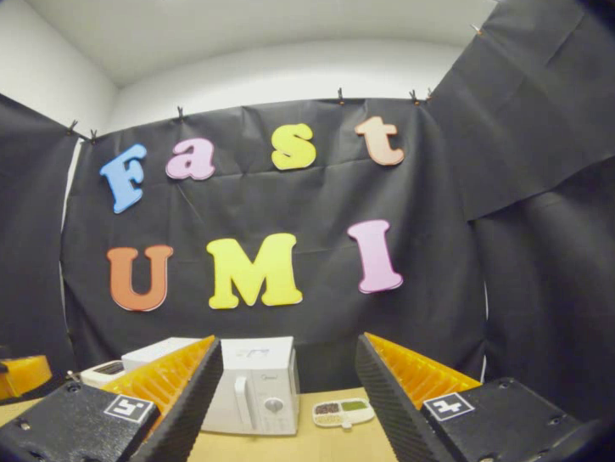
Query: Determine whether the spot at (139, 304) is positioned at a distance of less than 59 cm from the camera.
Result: No.
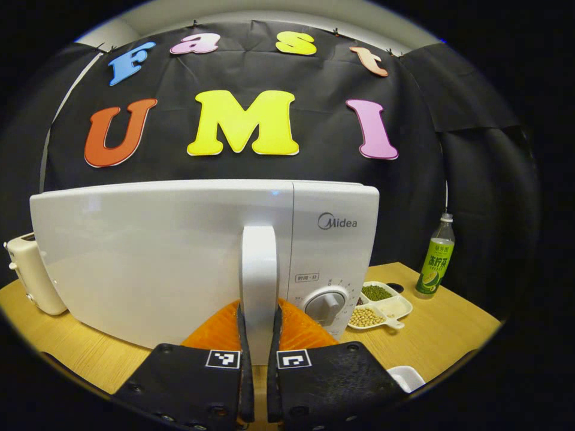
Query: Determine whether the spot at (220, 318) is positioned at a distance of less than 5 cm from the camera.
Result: No.
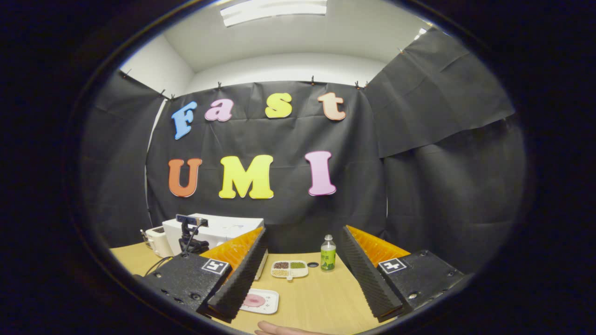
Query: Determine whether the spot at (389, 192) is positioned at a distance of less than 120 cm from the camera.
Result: Yes.
